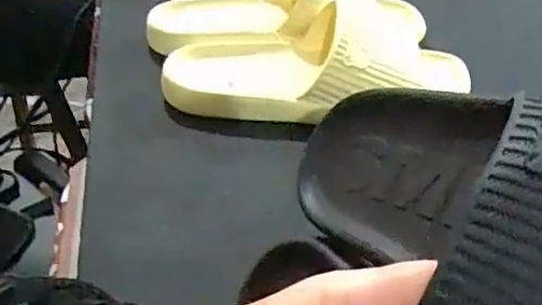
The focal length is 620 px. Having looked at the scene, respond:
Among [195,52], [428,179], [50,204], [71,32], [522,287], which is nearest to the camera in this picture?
[522,287]

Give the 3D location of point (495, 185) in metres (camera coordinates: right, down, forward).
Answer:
(0.073, 0.011, 0.195)

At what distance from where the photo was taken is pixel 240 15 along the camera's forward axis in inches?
25.53

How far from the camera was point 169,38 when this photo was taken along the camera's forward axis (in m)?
0.597

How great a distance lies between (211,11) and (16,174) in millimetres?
482

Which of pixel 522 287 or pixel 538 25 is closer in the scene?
pixel 522 287

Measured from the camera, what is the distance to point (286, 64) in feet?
1.848

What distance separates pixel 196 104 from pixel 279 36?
108 millimetres

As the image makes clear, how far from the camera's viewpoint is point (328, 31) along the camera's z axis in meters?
0.550

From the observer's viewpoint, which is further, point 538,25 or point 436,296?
point 538,25

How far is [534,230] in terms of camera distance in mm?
185

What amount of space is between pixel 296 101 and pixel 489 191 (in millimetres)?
317

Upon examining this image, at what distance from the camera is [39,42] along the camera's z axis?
1078 mm

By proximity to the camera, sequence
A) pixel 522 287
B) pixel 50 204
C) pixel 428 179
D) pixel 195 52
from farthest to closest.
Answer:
pixel 50 204 > pixel 195 52 > pixel 428 179 > pixel 522 287

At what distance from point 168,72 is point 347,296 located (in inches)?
14.95

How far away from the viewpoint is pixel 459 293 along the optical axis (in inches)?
7.39

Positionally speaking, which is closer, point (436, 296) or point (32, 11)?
point (436, 296)

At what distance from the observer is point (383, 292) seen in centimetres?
19.6

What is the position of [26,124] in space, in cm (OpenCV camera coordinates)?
(-46.9, -5.1, 126.0)

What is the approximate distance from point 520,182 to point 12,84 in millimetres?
1122

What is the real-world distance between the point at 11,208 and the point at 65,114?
329mm

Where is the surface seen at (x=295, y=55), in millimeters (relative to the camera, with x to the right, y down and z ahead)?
(23, -87, 567)

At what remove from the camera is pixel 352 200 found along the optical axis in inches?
12.28
